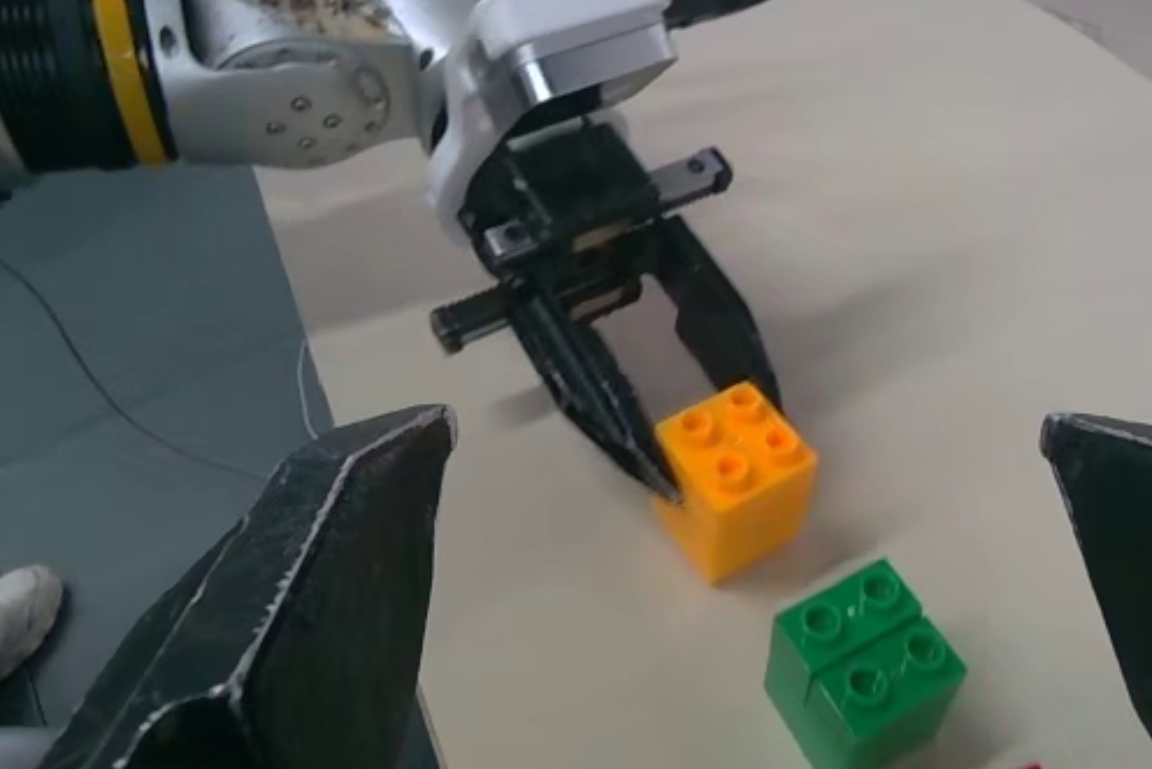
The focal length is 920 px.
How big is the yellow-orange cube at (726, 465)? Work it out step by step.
True span ≈ 4.8 cm
Edges: (694, 405), (775, 555)
Span in pixels = √((775 − 694)² + (555 − 405)²) = 170 px
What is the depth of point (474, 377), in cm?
30.0
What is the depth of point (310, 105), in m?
0.277
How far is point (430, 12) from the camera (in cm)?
27.8
